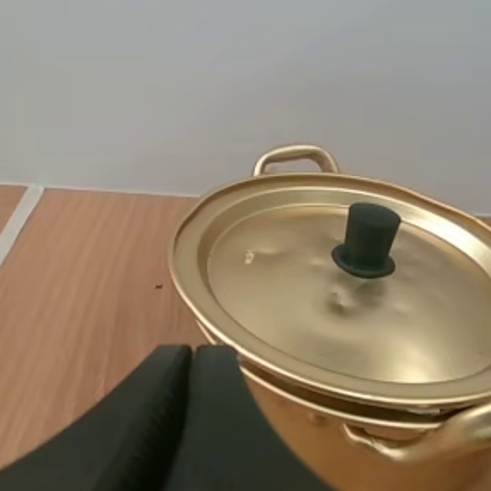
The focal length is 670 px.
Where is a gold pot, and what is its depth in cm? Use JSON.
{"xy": [390, 346], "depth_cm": 24.9}
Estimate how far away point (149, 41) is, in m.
0.44
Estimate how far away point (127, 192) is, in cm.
49.6
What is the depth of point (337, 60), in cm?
45.0
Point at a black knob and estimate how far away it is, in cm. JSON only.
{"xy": [366, 240], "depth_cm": 27.8}
